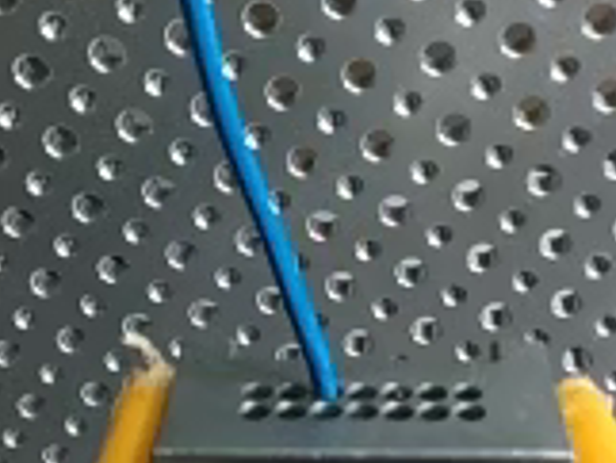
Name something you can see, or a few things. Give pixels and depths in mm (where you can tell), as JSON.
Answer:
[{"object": "grey rectangular connector", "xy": [357, 449], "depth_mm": 118}, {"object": "thin blue cable", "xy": [223, 78]}]

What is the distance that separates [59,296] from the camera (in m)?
0.325

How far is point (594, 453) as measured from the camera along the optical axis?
126mm

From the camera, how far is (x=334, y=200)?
1.001 ft

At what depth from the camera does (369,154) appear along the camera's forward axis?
300mm

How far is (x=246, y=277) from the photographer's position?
319 mm

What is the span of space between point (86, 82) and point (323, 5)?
63mm

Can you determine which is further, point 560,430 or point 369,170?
point 369,170

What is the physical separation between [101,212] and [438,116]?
9.4cm

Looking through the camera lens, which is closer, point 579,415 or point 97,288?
point 579,415

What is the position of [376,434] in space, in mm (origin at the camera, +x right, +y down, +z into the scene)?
(7, 21, 120)

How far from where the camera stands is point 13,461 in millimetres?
356

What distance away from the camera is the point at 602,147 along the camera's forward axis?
0.962ft

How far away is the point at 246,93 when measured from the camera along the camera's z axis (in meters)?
0.292

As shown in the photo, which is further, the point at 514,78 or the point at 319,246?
the point at 319,246

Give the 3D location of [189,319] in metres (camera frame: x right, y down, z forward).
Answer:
(-0.034, 0.025, 0.327)

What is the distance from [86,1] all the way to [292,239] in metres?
0.082

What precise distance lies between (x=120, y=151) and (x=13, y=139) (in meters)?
0.028
